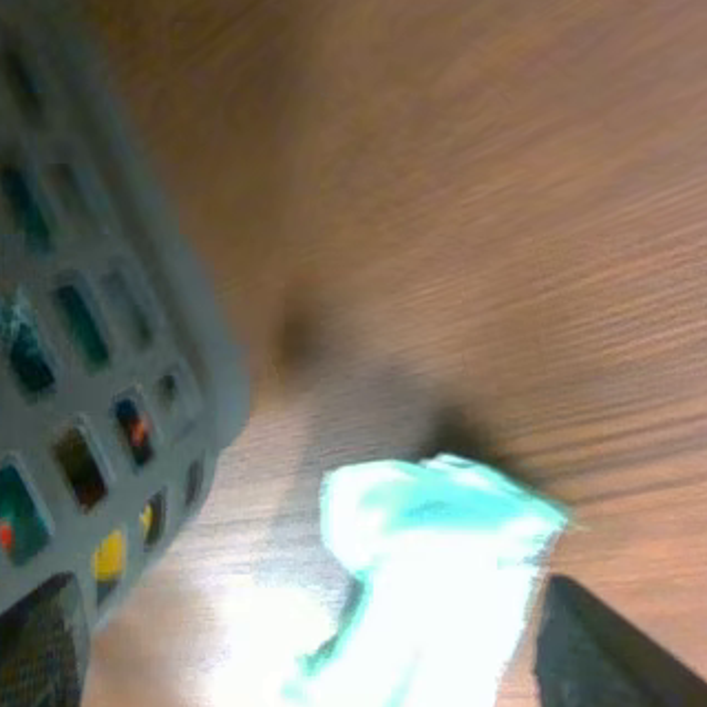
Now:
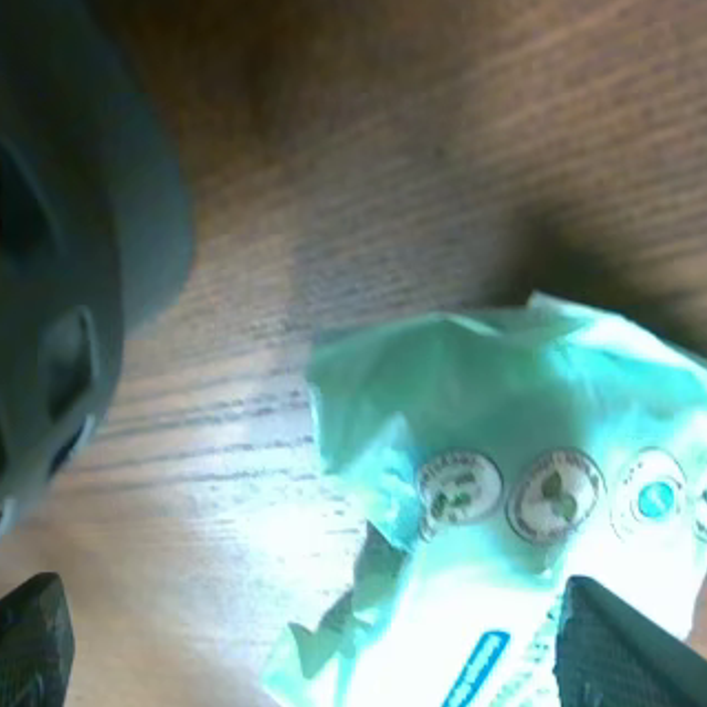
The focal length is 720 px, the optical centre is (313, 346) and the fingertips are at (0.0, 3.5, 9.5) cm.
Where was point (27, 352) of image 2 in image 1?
[182, 466]
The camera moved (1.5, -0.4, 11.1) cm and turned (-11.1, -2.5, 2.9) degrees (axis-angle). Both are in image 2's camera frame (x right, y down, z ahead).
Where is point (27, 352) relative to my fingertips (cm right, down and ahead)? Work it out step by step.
In image 1: (182, 466)
Lens distortion: small
Without the rotation = (182, 466) rotated by (11.1, 2.5, -2.9) degrees = (218, 331)
Parallax in x = 218 - 27 = 191 px
Pixels from centre = 218 - 313 = -95 px
Depth = (focal length * move right - pixels from centre * move ahead) / parallax = (720 * 1.5 - (-95) * 11.1) / 191 = (1080 - (-1054.5)) / 191 = 2134.5 / 191 = 11.2 cm
Right of the camera = (x - centre x) * depth / focal length = (27 - 313) * 11.2 / 720 = -4.4 cm
Down from the camera = (y - centre y) * depth / focal length = (352 - 346) * 11.2 / 720 = 0.1 cm
From the fingertips = (right, down, depth) - fingertips = (-4.4, 0.1, 11.2) - (0.0, 3.5, 9.5) = (-4.4, -3.4, 1.7) cm
If I closed now, would that point be between the fingertips? no
